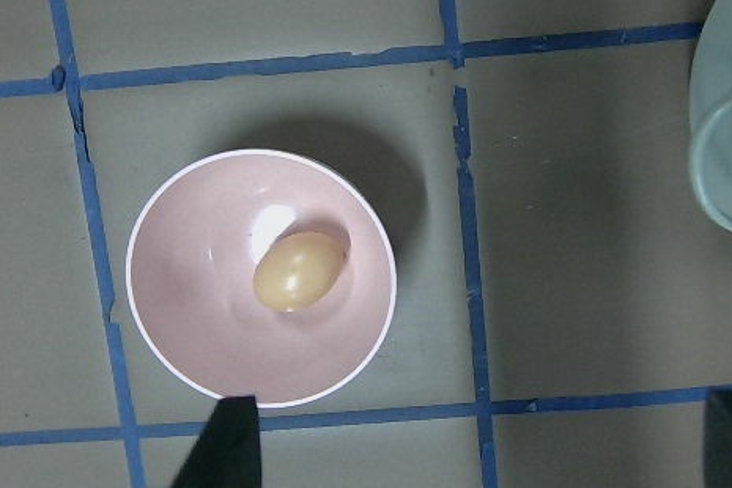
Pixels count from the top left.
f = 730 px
estimated width of the egg at 298,269: 0.045 metres
